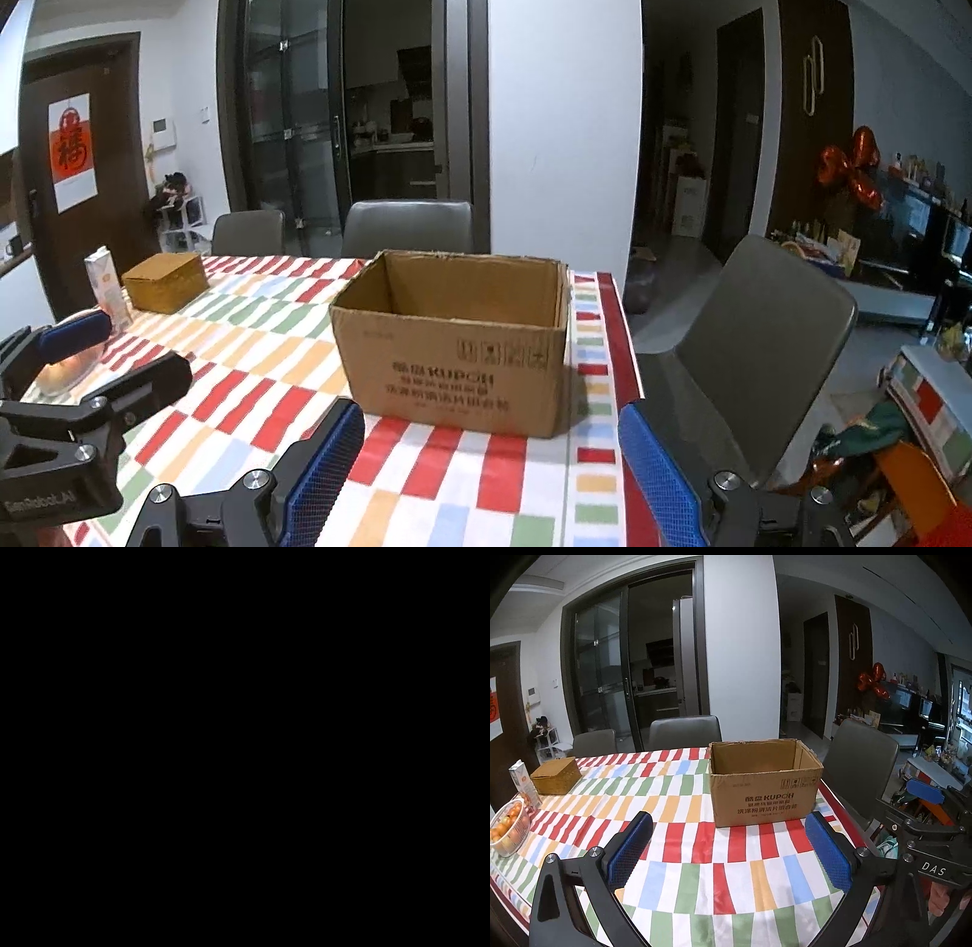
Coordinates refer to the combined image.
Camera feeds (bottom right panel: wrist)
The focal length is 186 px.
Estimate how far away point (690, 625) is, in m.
1.249
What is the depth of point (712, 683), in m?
1.388
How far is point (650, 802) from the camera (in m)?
0.492
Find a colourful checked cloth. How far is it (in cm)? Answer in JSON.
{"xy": [686, 872], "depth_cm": 30.4}
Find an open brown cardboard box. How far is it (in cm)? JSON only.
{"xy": [763, 787], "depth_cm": 35.2}
